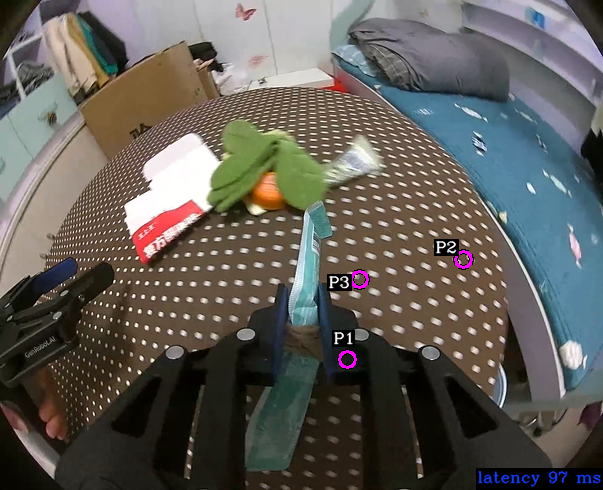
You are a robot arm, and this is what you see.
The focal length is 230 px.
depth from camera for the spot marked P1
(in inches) 2.8 inches
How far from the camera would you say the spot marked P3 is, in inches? 5.2 inches
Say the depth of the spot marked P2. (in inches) 5.0 inches
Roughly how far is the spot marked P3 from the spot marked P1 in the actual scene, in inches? 2.7 inches
